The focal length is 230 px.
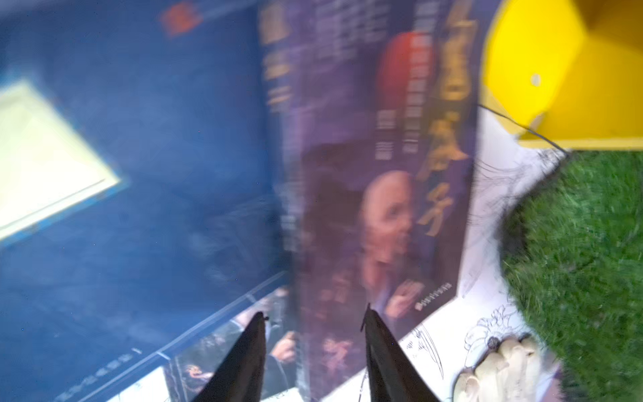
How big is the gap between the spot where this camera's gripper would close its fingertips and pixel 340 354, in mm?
56

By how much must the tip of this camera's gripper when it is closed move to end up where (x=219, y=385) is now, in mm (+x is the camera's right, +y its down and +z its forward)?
(-27, -4, -35)

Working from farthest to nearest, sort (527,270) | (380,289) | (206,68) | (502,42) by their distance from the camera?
(527,270) → (502,42) → (380,289) → (206,68)

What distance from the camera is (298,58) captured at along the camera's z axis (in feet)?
0.24

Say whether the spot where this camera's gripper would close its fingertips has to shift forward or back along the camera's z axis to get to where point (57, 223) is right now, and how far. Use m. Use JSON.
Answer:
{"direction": "back", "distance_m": 0.026}

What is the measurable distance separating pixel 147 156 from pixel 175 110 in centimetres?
1.7

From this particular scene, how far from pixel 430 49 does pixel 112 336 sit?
174 millimetres

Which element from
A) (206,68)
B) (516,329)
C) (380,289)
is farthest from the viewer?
(516,329)

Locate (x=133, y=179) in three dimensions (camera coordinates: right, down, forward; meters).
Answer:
(-0.059, -0.005, 0.073)

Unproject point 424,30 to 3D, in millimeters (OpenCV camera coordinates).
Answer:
(45, -64, 93)

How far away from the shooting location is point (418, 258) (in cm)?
14.7

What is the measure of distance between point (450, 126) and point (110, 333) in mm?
182

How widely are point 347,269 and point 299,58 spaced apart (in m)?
0.09

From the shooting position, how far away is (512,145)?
212 mm

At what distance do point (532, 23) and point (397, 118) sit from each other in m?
0.18

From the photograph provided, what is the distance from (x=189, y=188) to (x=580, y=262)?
14.68 inches

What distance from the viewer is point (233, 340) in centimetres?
13.9

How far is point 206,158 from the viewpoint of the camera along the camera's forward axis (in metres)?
0.08

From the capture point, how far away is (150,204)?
79 millimetres

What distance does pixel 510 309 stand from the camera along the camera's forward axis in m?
0.26

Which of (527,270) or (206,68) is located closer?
(206,68)

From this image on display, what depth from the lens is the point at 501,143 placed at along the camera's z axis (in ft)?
0.68

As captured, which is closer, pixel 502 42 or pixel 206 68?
pixel 206 68

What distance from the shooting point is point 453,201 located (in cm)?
14.7

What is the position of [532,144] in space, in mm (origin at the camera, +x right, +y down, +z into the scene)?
(197, -45, 205)

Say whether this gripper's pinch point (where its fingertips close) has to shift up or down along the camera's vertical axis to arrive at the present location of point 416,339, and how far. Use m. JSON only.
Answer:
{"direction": "down", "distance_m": 0.076}
